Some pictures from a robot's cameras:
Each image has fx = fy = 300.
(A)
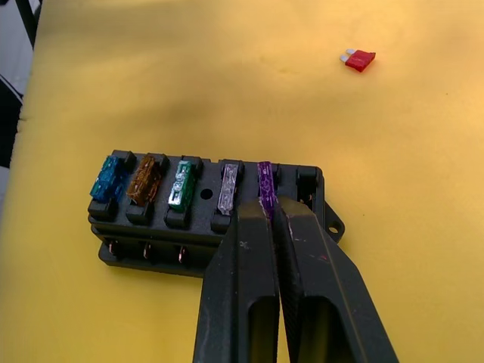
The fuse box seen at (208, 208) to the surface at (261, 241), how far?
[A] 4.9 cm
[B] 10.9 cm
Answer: A
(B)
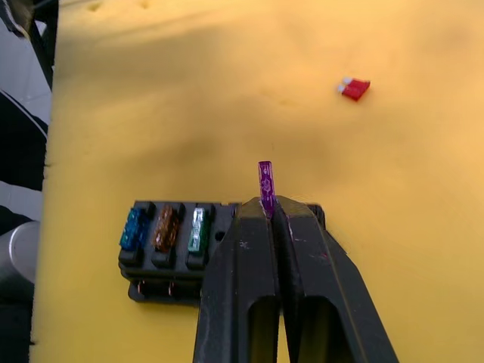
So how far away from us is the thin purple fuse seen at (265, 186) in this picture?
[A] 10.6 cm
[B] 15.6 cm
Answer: A
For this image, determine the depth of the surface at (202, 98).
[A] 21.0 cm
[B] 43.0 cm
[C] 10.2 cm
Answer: A
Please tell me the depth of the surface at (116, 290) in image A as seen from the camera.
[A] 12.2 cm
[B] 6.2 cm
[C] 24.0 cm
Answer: A
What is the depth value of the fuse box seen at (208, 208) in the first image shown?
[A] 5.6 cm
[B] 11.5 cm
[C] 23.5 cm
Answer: B
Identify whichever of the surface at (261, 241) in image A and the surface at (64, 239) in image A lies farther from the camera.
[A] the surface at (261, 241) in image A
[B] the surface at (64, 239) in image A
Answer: B
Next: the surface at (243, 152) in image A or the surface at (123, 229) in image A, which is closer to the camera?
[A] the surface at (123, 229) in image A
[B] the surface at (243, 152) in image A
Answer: A
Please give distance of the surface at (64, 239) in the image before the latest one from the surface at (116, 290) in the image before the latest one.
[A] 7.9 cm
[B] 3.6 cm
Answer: B
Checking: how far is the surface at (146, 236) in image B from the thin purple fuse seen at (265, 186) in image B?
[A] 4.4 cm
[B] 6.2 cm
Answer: B
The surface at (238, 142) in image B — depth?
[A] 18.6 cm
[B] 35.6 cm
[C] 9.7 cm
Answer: A
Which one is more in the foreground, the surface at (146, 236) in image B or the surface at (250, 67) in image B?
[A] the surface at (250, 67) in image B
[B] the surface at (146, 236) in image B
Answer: B
